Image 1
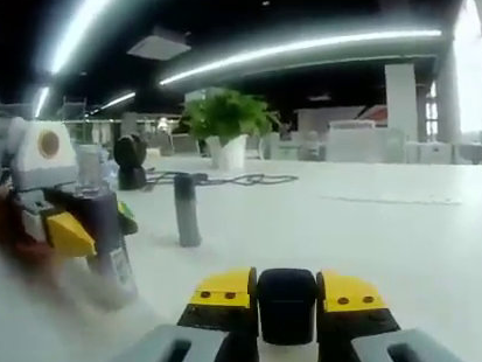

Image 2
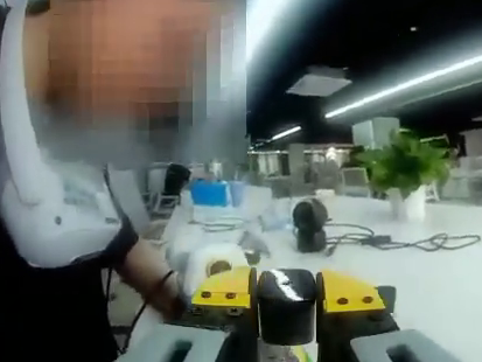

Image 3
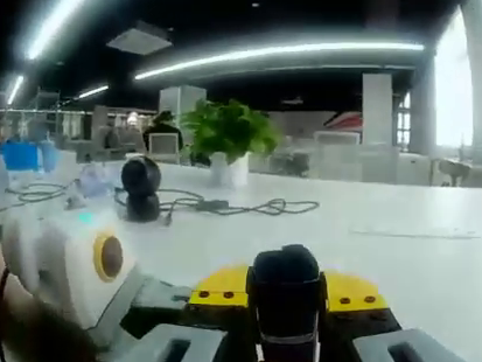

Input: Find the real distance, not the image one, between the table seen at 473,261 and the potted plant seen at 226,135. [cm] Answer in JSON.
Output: {"estimate_cm": 77.4}
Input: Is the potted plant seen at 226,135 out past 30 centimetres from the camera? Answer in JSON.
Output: {"estimate": true}
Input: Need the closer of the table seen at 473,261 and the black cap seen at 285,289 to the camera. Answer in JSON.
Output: {"estimate": "black cap"}
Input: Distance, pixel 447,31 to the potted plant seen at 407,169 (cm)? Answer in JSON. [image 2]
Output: {"estimate_cm": 309.3}
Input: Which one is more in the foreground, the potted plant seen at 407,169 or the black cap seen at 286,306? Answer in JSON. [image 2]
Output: {"estimate": "black cap"}
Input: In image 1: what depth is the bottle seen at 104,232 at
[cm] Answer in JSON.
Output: {"estimate_cm": 15.0}
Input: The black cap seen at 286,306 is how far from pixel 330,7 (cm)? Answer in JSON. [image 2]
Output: {"estimate_cm": 306.8}
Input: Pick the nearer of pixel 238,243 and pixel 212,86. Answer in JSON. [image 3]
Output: {"estimate": "pixel 238,243"}
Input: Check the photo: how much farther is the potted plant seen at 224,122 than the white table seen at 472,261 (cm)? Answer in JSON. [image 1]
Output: {"estimate_cm": 75.7}
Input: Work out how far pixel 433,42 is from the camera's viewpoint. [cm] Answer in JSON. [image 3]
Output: {"estimate_cm": 245.4}
